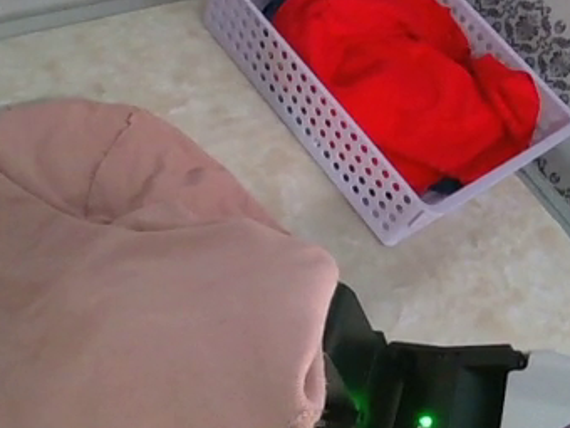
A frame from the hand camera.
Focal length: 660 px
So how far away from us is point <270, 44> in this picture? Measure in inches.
24.0 inches.
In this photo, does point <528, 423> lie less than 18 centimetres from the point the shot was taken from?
Nope.
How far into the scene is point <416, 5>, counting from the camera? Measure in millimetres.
714 millimetres.
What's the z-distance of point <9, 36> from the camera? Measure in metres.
0.615 metres.
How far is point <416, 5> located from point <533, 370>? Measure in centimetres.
51.9 centimetres.
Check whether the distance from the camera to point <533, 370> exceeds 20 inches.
Nope.
